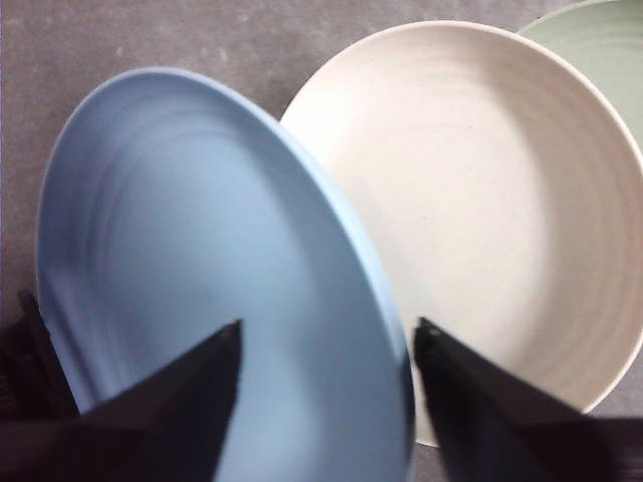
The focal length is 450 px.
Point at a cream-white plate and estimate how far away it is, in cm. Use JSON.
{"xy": [485, 166], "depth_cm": 21.6}
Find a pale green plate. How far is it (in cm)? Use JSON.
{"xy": [597, 35], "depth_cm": 29.9}
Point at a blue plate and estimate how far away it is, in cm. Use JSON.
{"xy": [188, 220], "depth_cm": 17.0}
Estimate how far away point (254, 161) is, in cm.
15.0
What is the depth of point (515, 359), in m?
0.21
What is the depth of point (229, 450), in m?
0.17
